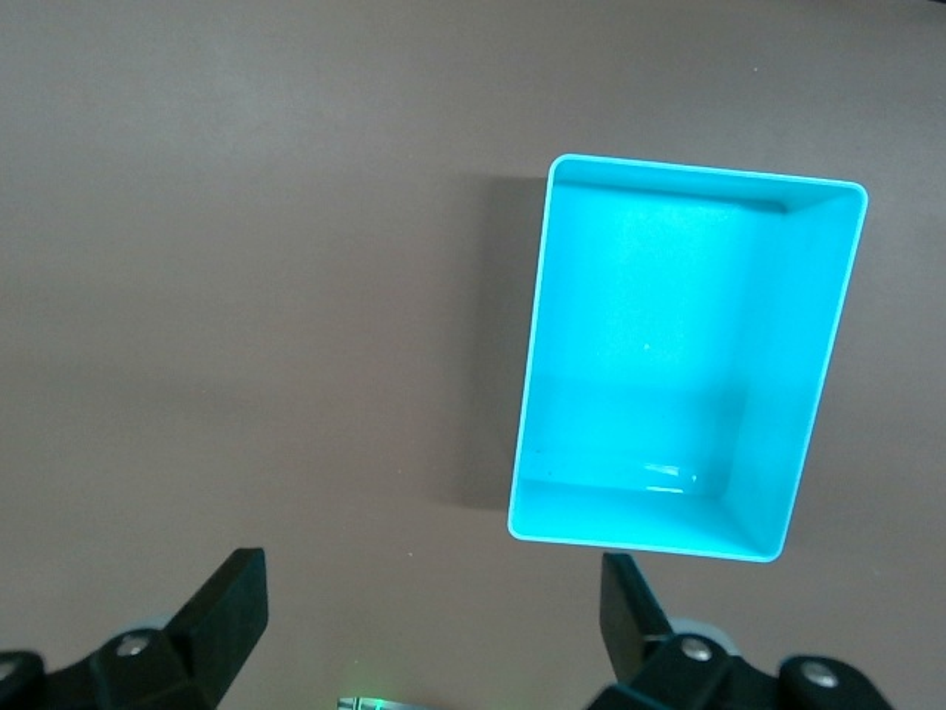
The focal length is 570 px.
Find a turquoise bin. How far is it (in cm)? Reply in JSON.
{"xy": [691, 284], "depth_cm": 55.0}
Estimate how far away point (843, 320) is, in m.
0.555
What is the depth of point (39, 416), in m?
0.594
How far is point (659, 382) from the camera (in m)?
0.571
